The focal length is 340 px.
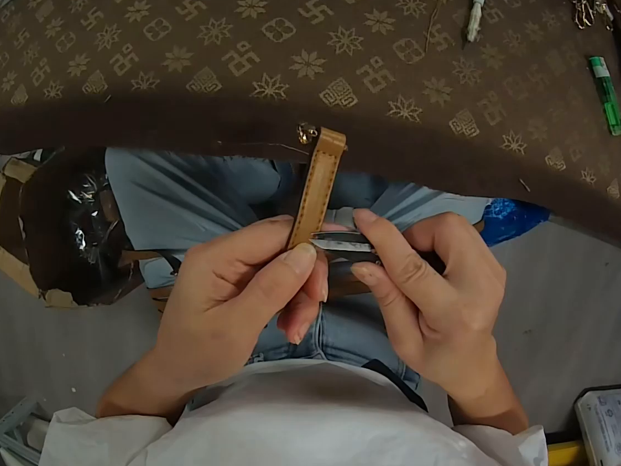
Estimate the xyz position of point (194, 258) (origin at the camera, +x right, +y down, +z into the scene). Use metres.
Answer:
(-0.056, 0.012, 0.158)

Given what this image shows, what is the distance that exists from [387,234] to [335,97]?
0.361 ft

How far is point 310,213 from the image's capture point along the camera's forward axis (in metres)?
0.165

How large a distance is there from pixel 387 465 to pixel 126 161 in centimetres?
47.4

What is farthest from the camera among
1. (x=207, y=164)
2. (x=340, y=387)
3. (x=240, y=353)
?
(x=207, y=164)

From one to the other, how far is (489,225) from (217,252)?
2.911 ft

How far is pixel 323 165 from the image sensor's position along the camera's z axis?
0.531 feet

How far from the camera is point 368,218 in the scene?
0.174 metres

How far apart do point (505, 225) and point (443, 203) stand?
1.900ft

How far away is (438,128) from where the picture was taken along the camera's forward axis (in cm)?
22.7

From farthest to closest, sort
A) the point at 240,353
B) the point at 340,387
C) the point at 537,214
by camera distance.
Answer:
1. the point at 537,214
2. the point at 340,387
3. the point at 240,353

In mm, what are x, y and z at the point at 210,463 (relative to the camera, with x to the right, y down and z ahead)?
(-59, 139, 165)

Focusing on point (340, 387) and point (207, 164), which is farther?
point (207, 164)

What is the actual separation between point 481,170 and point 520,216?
729 millimetres

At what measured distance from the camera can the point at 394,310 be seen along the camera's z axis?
0.178 meters

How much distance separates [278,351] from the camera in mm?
343

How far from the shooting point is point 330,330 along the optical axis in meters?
0.354

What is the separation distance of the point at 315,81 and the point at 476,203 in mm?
307

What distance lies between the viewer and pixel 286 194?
0.764 meters

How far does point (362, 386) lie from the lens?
0.889 ft

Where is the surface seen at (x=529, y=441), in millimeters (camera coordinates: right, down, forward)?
(189, 164, 198)

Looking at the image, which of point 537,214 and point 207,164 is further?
point 537,214

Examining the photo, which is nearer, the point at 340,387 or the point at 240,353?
the point at 240,353
